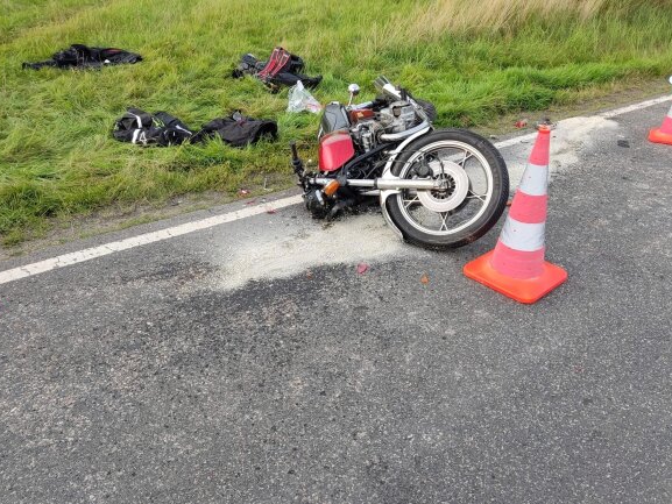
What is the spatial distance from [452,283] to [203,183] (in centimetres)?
237

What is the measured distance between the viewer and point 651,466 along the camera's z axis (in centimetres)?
233

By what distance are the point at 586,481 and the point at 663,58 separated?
8.14 meters

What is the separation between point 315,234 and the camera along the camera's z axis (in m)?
4.17

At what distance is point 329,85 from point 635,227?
4110mm

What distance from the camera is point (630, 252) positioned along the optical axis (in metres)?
3.84

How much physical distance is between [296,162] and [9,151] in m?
2.77

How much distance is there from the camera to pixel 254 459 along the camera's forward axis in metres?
2.42

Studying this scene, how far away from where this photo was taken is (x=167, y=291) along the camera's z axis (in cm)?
352

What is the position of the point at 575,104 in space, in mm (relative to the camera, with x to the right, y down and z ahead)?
(2917, -1799, 7074)

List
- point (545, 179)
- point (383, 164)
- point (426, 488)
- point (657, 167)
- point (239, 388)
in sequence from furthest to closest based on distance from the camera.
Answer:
point (657, 167) > point (383, 164) > point (545, 179) > point (239, 388) > point (426, 488)

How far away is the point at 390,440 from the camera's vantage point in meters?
2.48

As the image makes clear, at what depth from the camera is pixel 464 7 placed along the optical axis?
891 centimetres

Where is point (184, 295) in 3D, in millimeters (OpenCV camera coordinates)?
(-893, 254, 3494)

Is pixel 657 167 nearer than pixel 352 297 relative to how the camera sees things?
No

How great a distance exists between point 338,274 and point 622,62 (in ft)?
22.7

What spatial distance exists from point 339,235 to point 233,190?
120 cm

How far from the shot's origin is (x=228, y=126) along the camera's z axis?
224 inches

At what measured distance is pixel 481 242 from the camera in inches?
157

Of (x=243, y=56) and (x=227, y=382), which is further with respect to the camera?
(x=243, y=56)

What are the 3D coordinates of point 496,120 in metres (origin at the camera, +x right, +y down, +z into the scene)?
(1.78, -1.46, 6.46)

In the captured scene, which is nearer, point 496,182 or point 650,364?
point 650,364

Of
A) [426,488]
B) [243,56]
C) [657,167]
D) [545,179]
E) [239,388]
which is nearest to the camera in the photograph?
[426,488]
